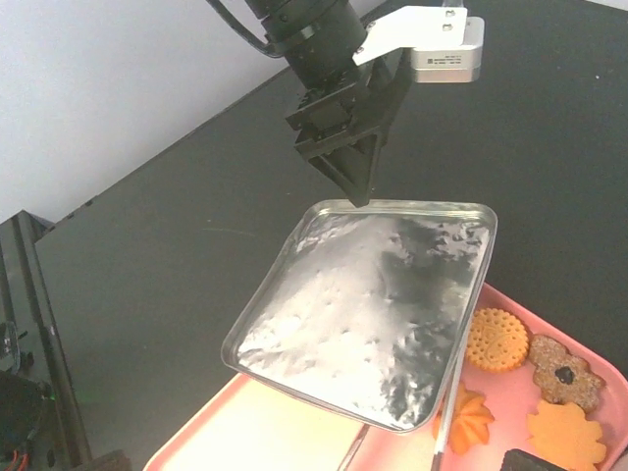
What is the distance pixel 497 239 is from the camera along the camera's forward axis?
364 millimetres

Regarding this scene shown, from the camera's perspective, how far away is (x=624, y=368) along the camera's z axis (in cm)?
28.6

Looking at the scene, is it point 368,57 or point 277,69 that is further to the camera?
point 277,69

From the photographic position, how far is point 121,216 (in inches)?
20.32

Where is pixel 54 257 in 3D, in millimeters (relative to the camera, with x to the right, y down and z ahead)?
(-314, 27, 506)

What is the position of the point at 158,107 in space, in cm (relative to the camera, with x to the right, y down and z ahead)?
(-22.0, -18.1, 59.6)

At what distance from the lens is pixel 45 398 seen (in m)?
0.38

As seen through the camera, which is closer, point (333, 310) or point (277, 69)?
point (333, 310)

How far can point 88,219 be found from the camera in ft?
1.74

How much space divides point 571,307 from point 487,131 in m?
0.20

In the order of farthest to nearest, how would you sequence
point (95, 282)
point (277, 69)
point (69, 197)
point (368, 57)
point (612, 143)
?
point (277, 69), point (69, 197), point (95, 282), point (612, 143), point (368, 57)

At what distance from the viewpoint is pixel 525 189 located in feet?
1.27

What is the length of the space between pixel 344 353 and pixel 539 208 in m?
0.22

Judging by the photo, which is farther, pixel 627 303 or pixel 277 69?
pixel 277 69

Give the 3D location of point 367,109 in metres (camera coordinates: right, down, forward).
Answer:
(0.034, -0.080, 0.270)

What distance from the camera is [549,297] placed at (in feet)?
1.07

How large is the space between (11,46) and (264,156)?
0.30 metres

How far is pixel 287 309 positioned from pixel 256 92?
0.37 m

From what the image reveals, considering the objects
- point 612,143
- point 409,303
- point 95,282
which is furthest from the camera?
point 95,282

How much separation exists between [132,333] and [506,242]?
0.35 metres

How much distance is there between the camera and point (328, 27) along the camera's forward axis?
0.841 ft

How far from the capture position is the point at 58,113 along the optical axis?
52.8 cm

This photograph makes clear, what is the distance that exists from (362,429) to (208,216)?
280 millimetres
